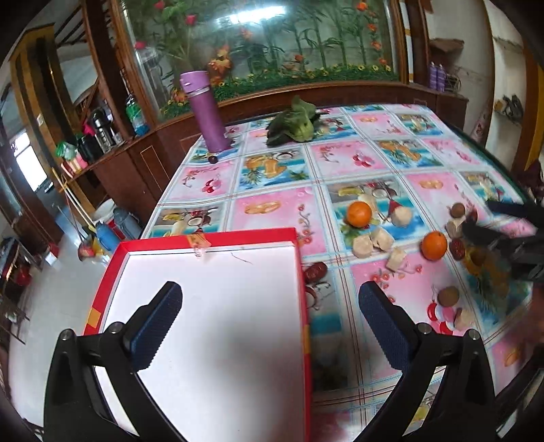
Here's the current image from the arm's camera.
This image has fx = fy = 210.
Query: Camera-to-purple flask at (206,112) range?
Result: ~42.5 cm
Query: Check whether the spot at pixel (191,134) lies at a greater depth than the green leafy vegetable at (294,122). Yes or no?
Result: yes
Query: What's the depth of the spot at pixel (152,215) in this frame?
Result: ~33.6 cm
